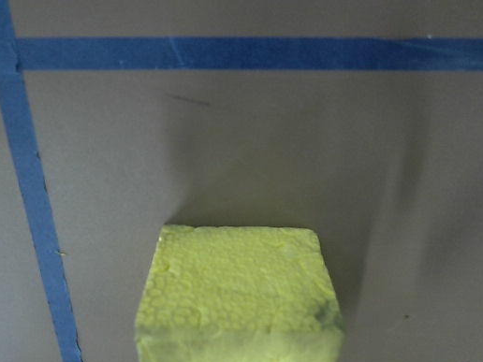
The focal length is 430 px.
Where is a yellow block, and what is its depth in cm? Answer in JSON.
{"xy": [238, 326], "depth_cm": 12.0}
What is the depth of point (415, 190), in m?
0.16
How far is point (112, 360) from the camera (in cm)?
20.7
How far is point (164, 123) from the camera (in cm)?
15.0
